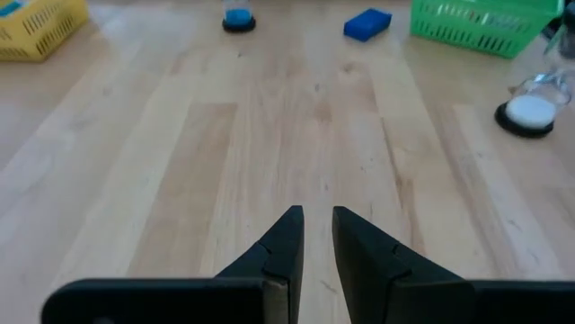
Suppose a leash fixed at the camera lets a toy go as far as the blue rectangular block near 370,22 at most. Could the toy get to the black round disc near 530,133?
A. yes B. no
=> A
Assuming they are the same real size, which would fill more of this camera's frame, the black round disc near 530,133 or the blue rectangular block near 370,22?
A. the blue rectangular block B. the black round disc
=> B
Would a rule saying the gripper must be to the left of the black round disc near 530,133, in the camera's view, be satisfied?
A. no B. yes
=> B
Which side of the blue rectangular block near 370,22 is the midpoint between the black round disc near 530,133 and the blue rectangular block near 370,22, right or left?
A. left B. right
=> B
Which gripper side, left or right, should face away from the blue rectangular block near 370,22 for a sideways push, as the camera sees it?
A. right B. left
=> B
